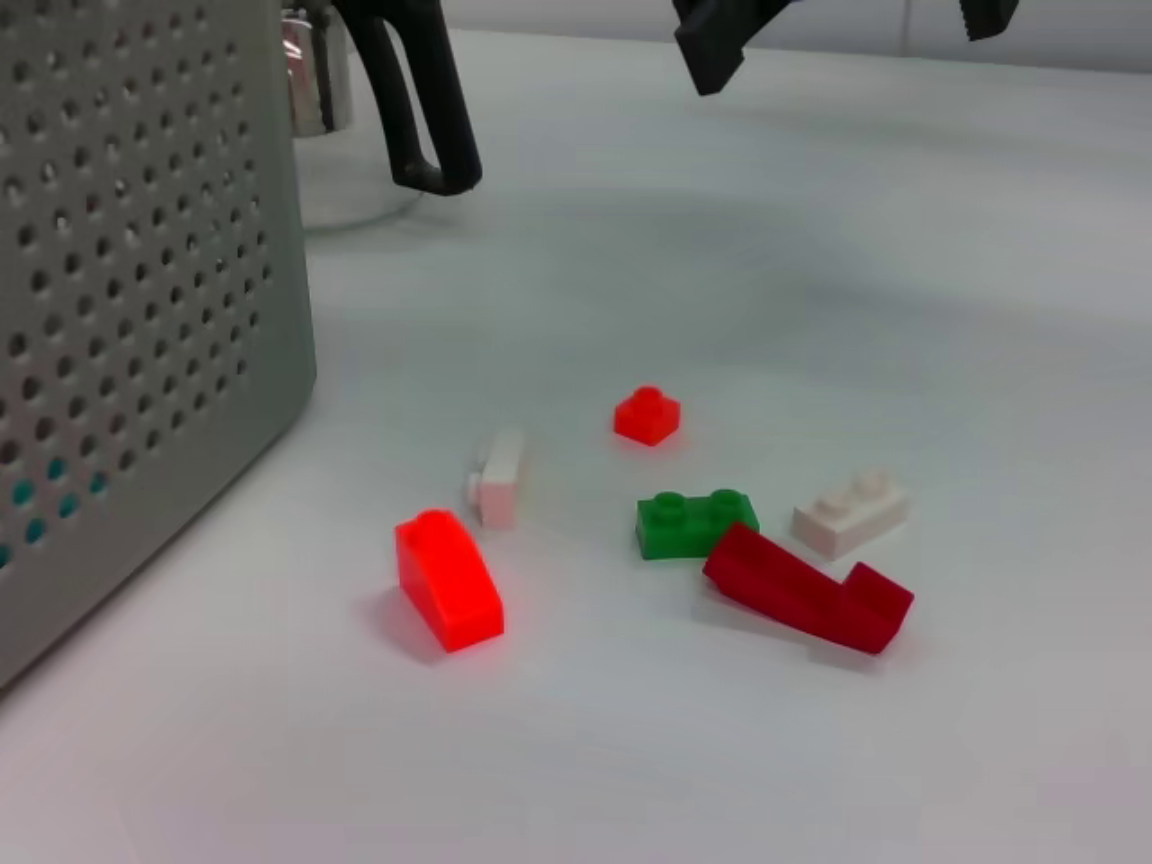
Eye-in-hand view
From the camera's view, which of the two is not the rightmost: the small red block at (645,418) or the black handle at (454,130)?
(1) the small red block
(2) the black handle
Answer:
2
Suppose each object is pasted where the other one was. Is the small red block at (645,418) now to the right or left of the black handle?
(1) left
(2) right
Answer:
1
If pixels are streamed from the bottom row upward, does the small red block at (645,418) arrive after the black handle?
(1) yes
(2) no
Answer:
2
